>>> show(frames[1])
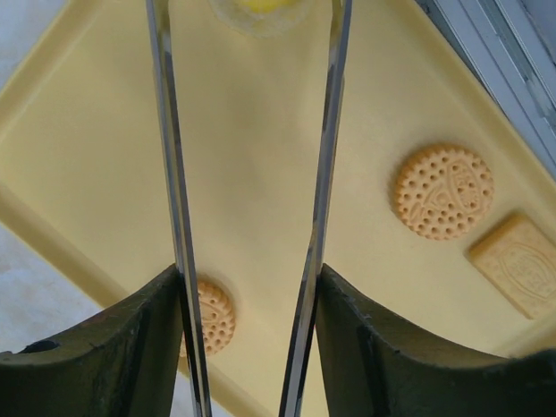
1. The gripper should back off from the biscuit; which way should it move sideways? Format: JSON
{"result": "left"}
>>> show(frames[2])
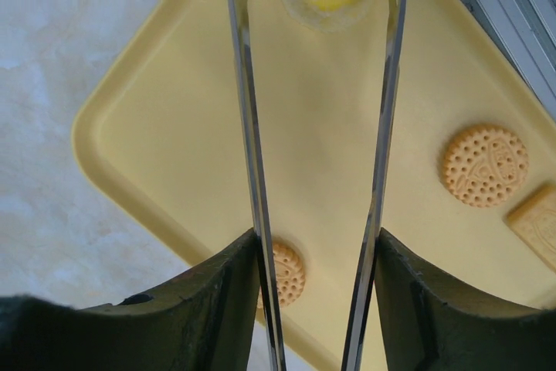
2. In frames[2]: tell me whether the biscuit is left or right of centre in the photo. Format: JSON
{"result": "right"}
